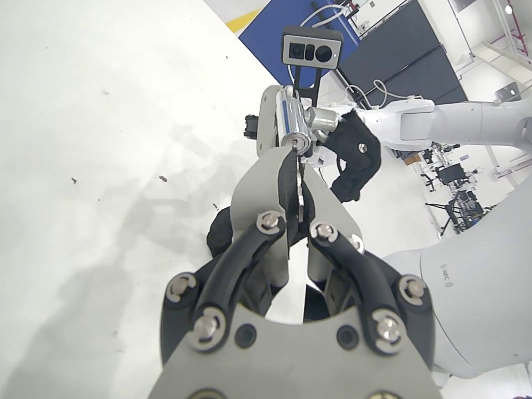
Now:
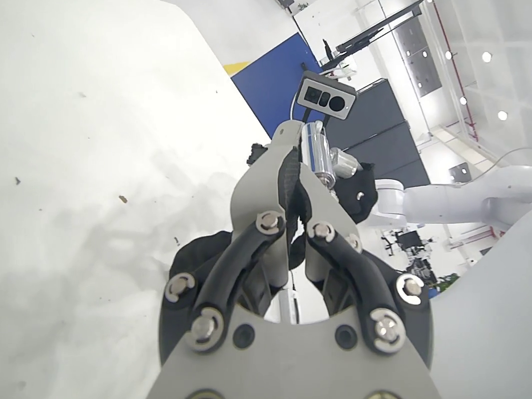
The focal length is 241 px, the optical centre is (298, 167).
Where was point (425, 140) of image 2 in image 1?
[465, 63]
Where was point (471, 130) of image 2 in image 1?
[520, 43]
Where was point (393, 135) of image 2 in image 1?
[426, 63]
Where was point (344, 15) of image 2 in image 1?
out of view
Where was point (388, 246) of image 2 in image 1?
[429, 182]
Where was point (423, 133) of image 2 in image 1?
[463, 55]
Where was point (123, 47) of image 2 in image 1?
[124, 33]
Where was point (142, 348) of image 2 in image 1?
hidden
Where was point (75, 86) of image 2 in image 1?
[90, 85]
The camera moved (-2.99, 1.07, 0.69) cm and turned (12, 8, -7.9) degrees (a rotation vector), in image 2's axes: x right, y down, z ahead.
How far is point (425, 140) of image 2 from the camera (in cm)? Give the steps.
In image 1: (465, 63)
Lens distortion: too large to triangulate
Depth by eye ≈ 653.2 cm
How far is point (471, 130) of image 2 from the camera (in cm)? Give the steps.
In image 1: (520, 43)
Lens distortion: too large to triangulate
Depth by eye ≈ 614.7 cm
